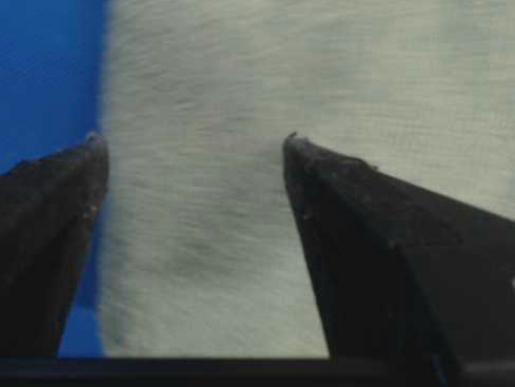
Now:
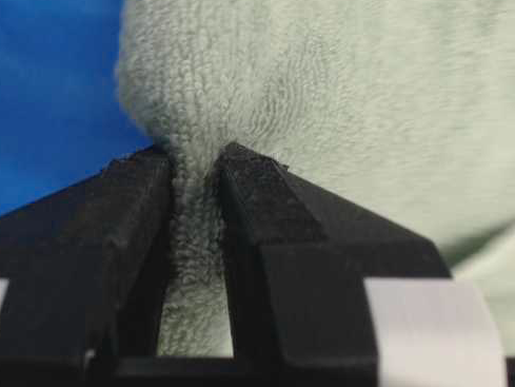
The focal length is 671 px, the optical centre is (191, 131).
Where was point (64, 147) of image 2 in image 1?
[43, 110]
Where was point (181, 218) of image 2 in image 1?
moved
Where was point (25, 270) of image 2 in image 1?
on the gripper
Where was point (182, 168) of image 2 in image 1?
moved
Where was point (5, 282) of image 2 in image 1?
on the gripper
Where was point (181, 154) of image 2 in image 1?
moved
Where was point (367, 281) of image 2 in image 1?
on the gripper
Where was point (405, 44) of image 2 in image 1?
out of view
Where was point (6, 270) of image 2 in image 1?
on the gripper
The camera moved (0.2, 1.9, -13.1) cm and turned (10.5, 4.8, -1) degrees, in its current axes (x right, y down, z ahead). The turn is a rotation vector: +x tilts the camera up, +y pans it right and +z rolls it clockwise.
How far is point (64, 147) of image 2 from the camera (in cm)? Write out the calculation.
Match in image 1: (43, 110)
Lens distortion: small
With the camera's turn undone = (43, 110) rotated by (-10.5, -4.8, 1) degrees = (-20, 232)
Shift in y = 232 - 147 = 85 px
Pixels from centre = 232 - 131 = 101 px
Depth = (focal length * move down - pixels from centre * move ahead) / shift = (671 * 1.9 - 101 * (-13.1)) / 85 = (1274.9 - (-1323.1)) / 85 = 2598 / 85 = 30.6 cm
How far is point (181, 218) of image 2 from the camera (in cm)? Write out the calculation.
Match in image 1: it moved, so can't triangulate
Estimated depth ~ 13.8 cm
